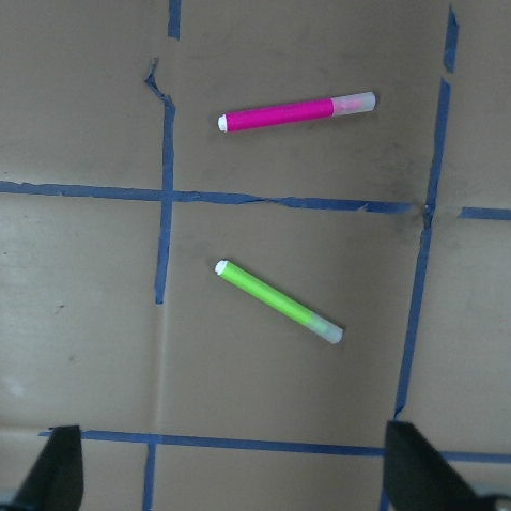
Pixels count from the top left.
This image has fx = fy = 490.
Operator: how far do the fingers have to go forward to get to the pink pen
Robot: Roughly 279 millimeters.
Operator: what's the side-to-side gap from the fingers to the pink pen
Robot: Close to 72 millimeters right.
